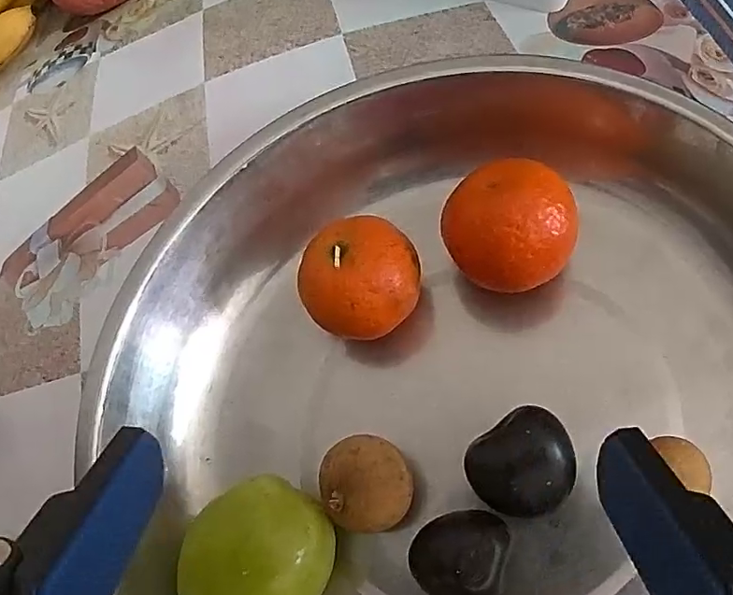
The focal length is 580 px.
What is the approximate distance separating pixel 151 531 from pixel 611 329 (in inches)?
6.09

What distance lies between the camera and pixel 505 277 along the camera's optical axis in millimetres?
158

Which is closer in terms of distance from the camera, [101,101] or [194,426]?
[194,426]

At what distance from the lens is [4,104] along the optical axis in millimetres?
295

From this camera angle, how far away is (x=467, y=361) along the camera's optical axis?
17.4 centimetres

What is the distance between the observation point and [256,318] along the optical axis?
0.635 feet

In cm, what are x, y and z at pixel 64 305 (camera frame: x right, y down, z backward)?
(-12.9, 0.4, -22.1)

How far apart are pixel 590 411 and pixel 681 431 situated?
29 mm

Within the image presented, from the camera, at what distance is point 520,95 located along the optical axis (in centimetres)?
17.5

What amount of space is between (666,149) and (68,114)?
0.937ft

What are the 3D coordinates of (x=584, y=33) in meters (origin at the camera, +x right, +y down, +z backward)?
(0.093, -0.113, -0.214)

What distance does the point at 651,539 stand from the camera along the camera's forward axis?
0.085 meters

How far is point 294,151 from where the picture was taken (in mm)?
185

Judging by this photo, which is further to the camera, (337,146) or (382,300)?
(337,146)

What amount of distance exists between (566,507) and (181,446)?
0.395 feet

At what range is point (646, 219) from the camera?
171 mm

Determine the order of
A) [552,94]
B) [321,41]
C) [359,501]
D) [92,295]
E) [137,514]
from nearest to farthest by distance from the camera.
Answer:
[137,514]
[359,501]
[552,94]
[92,295]
[321,41]

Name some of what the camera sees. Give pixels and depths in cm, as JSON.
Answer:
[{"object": "green fruit", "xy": [255, 561], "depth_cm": 13.3}]
